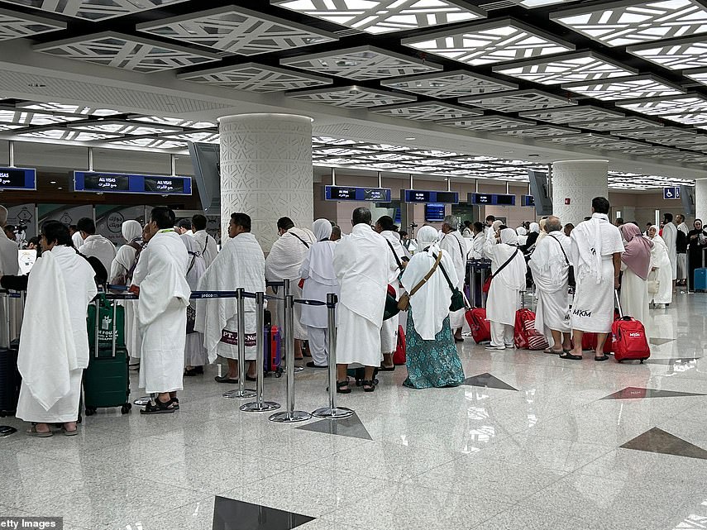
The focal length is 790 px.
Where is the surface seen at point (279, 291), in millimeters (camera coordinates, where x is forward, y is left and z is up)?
(10085, 942, -339)

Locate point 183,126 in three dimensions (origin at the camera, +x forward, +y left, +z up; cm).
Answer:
(1464, 317, 257)

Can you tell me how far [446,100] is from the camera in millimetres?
12860

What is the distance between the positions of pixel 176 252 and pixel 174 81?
4.06 m

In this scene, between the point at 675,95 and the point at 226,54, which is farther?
the point at 675,95

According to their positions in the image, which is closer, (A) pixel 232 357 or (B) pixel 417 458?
(B) pixel 417 458

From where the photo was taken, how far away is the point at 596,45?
9.51 metres

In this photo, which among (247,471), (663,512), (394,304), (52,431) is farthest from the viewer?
(394,304)

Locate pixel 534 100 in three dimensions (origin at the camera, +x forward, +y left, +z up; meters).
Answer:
(12.78, -2.92, 2.65)

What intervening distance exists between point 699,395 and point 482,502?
4049 millimetres

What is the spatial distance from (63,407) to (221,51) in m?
4.62

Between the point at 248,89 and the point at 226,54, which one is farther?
the point at 248,89

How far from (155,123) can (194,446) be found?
30.6 ft

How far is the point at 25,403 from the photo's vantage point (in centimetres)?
632

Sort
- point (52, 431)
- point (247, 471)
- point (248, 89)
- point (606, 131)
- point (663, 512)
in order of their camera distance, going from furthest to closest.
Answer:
1. point (606, 131)
2. point (248, 89)
3. point (52, 431)
4. point (247, 471)
5. point (663, 512)

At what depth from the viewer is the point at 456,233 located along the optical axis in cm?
1366

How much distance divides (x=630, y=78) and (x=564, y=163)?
10.1 metres

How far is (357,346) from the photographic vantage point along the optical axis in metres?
7.81

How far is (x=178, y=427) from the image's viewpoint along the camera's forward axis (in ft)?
21.8

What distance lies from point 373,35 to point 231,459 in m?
5.20

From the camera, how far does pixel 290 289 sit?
32.8ft

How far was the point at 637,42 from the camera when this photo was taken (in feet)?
29.7

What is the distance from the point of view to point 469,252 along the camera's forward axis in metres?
16.4
